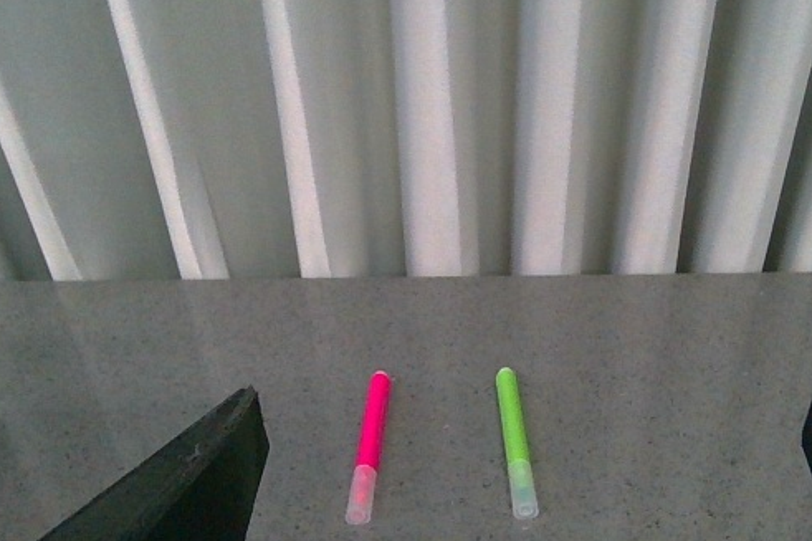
Where's the pink pen seen at <359, 507> relative to you, gripper frame, all three ways, in inches?
Answer:
3.0 inches left / 10.6 inches down / 8.0 inches forward
how far r the fingers from the lime green pen seen at <518, 454>
Give it in inches.
Answer:
roughly 14.2 inches
